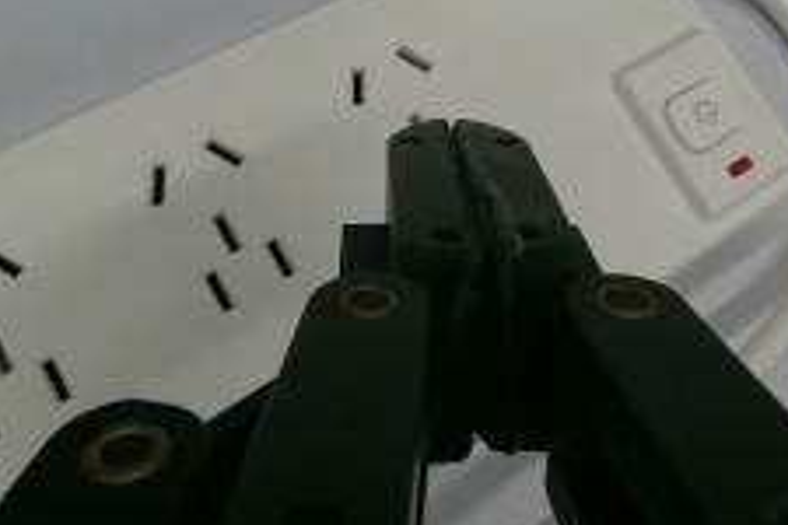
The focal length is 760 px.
Input: If the robot clears objects from right to left in the image, which does it pick first, the power strip or the power button @ (x=705, y=110)?
Output: the power button
Input: Told to pick the object farther left in the photo, which should the robot choose: the power strip or the power button @ (x=705, y=110)?
Output: the power strip
